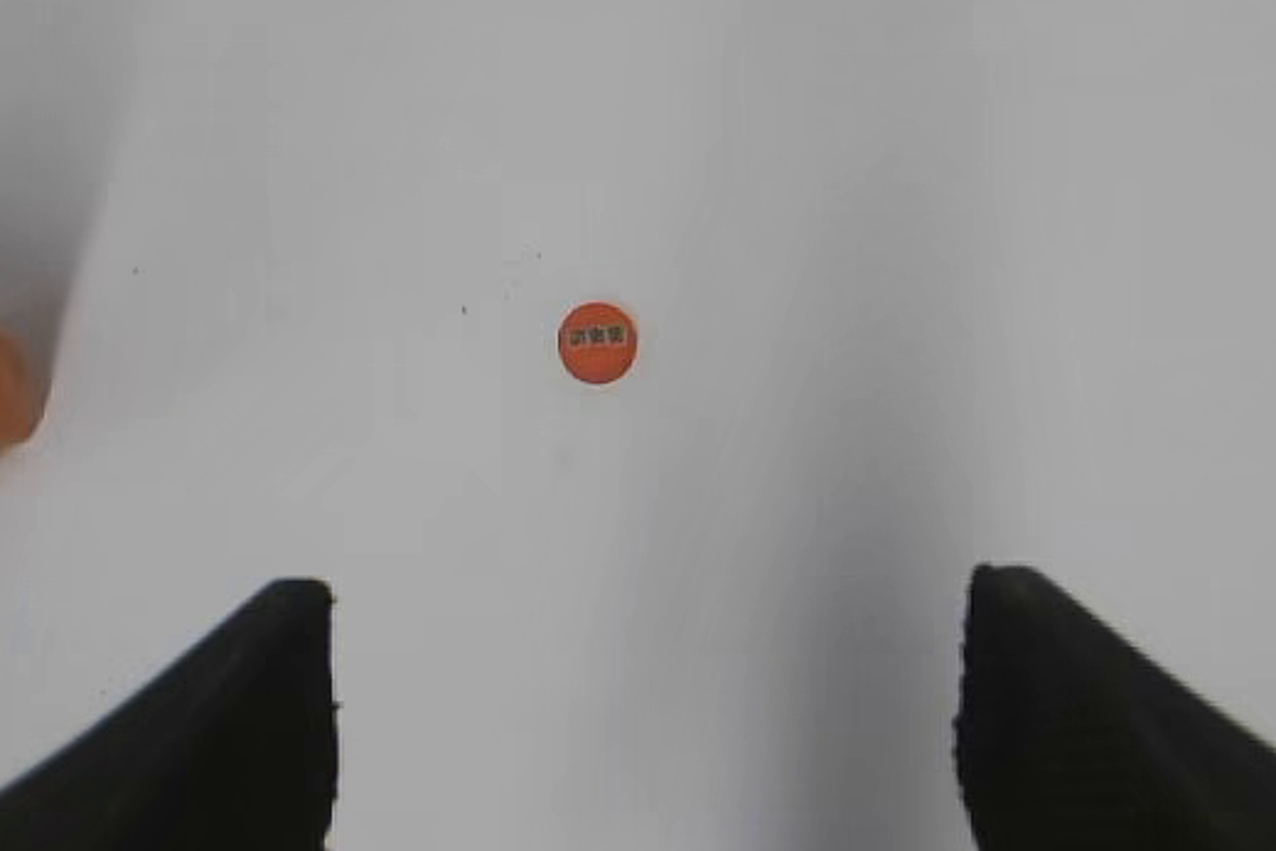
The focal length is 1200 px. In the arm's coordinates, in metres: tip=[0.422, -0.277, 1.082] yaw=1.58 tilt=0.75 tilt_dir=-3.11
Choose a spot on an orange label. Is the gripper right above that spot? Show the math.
Orange label: at (596, 333)
Going straight down, the gripper lands at: (658, 777)
Error right in the image ≈ -0.021 m
Error up in the image ≈ 0.161 m
Image right, in the arm's axes = (cos(yaw), sin(yaw)) = (cos(1.58), sin(1.58)) = (-0.009, 1.000)
Image up, in the arm's axes = (-sin(yaw), cos(yaw)) = (-1.000, -0.009)
Move = error right * image right + error up * image up = -0.021 * (-0.009, 1.000) + 0.161 * (-1.000, -0.009) = (-0.161, -0.022) m
New position = tip + move = (0.422, -0.277) + (-0.161, -0.022) = (0.261, -0.299) m
Length of the move = sqrt((-0.161)^2 + (-0.022)^2) = 0.162 m
Lined up (within 0.02 m)? 0.162 >= 0.02, so no
